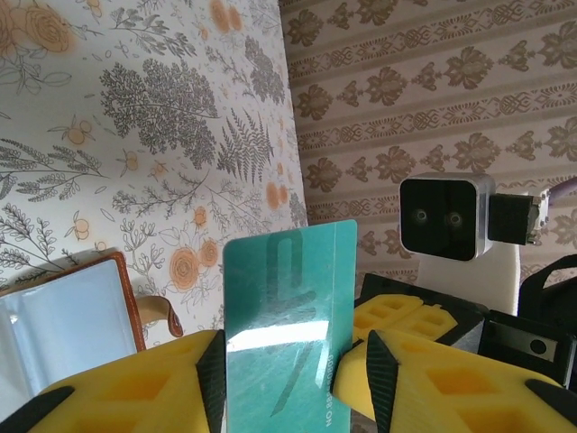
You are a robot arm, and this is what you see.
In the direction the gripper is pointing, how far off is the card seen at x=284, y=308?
1.0 cm
